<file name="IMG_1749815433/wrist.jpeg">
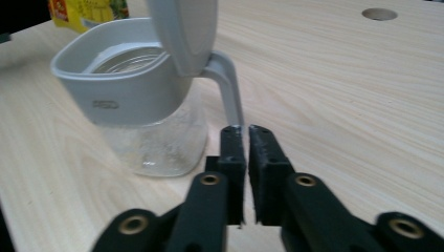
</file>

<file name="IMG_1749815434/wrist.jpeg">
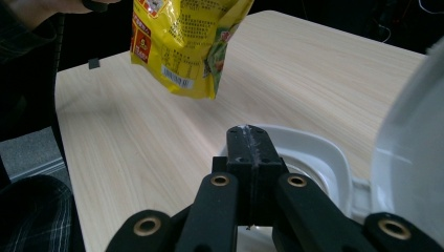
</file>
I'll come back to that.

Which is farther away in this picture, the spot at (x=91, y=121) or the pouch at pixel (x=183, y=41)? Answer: spot at (x=91, y=121)
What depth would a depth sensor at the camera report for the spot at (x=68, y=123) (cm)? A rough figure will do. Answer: 34
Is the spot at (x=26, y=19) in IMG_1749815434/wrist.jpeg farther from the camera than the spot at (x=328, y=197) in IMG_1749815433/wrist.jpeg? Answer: yes
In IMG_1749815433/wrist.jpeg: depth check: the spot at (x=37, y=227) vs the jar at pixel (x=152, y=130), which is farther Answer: spot at (x=37, y=227)
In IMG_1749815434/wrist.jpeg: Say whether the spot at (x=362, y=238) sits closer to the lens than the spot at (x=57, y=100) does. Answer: yes
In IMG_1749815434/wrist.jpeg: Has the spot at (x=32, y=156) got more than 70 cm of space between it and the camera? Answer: yes
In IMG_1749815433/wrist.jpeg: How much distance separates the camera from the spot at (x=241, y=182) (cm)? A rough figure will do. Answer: 7
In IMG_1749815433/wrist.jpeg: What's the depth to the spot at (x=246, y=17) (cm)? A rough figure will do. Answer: 40
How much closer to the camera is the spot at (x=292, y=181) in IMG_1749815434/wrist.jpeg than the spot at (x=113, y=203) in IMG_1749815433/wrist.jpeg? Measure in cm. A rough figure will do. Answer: 11
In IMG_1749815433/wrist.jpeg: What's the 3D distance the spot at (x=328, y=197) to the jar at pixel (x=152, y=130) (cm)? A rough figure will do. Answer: 12
